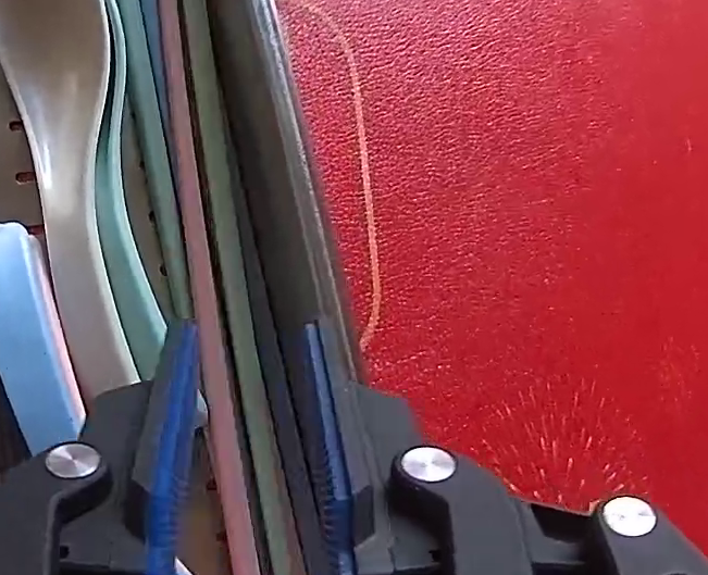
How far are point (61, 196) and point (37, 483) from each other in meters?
0.10

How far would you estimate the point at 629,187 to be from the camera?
27.8 cm

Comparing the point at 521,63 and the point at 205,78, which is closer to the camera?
the point at 205,78

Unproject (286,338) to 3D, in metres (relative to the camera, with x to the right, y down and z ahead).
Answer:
(-0.019, 0.014, 0.188)

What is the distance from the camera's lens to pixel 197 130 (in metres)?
0.19

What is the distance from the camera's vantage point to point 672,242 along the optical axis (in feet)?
0.94

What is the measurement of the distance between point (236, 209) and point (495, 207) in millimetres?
99

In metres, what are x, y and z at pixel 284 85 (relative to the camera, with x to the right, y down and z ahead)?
(-0.018, -0.052, 0.167)

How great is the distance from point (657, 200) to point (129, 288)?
9.25 inches

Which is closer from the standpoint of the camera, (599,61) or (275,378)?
(275,378)

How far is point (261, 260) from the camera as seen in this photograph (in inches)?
7.61

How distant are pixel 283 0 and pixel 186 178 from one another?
0.257 feet

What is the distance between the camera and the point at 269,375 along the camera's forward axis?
19.1 cm

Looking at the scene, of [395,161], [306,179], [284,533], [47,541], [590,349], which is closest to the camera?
[47,541]

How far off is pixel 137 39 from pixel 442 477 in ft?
0.52

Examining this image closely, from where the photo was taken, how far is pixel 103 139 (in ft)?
0.54

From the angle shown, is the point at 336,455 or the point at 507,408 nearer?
the point at 336,455

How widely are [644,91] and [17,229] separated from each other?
10.99 inches

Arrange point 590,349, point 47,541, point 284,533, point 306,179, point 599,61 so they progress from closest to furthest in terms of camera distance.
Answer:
point 47,541 → point 306,179 → point 284,533 → point 590,349 → point 599,61

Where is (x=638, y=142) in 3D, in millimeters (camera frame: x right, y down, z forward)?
(134, -61, 286)

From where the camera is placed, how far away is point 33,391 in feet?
0.47

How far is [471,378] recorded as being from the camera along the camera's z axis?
8.92 inches

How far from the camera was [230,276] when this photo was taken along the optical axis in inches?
7.48
